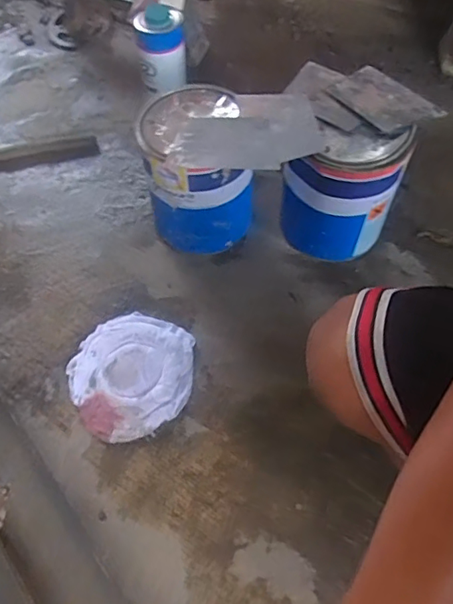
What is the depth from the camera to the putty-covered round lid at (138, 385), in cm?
72.7
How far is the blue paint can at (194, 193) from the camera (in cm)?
78.1
